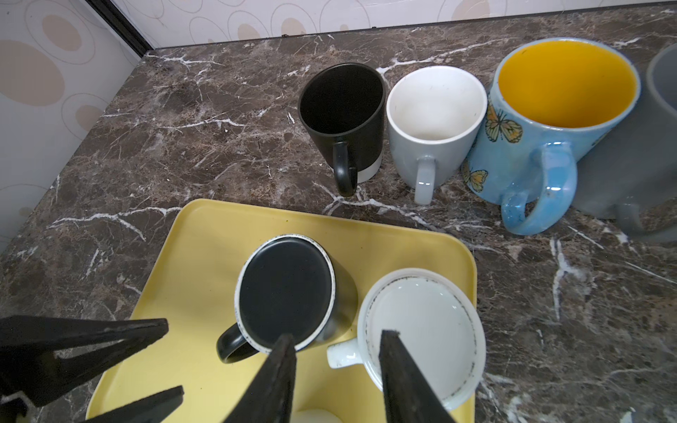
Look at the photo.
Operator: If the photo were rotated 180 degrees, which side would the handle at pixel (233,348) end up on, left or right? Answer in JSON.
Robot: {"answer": "right"}
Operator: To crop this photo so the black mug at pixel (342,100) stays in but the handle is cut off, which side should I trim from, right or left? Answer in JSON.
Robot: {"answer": "left"}
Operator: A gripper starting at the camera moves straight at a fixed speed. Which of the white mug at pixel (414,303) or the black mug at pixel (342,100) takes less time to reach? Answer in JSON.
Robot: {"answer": "the white mug"}
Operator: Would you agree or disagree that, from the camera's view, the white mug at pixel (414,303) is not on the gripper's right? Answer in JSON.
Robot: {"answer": "disagree"}
